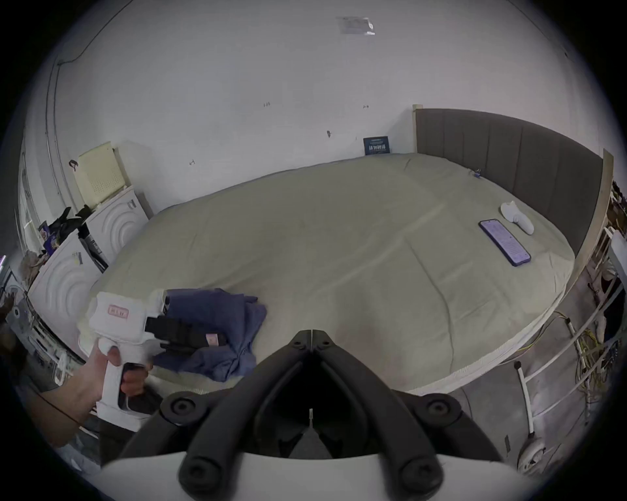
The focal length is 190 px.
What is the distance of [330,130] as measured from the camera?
101.9 centimetres

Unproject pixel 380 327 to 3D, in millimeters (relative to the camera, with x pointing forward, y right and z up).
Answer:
(244, 98, -111)

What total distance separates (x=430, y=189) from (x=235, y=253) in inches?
25.05

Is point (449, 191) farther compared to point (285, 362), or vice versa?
point (449, 191)

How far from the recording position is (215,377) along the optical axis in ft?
0.669

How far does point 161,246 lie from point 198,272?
0.403m

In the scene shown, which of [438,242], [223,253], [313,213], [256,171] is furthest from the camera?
[256,171]

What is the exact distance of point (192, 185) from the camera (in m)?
1.167

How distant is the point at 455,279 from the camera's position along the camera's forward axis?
0.267m

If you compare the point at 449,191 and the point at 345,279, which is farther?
the point at 449,191

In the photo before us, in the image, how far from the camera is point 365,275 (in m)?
0.322

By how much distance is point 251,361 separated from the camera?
22.8 cm

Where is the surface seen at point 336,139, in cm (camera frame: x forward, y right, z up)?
(105.9, 14.9, 72.0)

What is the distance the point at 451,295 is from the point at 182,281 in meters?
0.591

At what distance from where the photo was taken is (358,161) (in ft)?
3.183

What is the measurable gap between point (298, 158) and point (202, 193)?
30.50 inches

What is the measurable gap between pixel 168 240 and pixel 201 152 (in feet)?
2.558

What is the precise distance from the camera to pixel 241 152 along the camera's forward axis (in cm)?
106.9

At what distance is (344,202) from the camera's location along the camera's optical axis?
1.828ft

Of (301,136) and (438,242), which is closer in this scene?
(438,242)

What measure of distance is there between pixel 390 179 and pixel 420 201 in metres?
0.219

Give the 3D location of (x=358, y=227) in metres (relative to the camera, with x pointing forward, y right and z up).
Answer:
(0.438, 0.108, 0.058)

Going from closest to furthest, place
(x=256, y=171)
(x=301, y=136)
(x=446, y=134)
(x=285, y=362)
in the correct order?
1. (x=285, y=362)
2. (x=446, y=134)
3. (x=301, y=136)
4. (x=256, y=171)
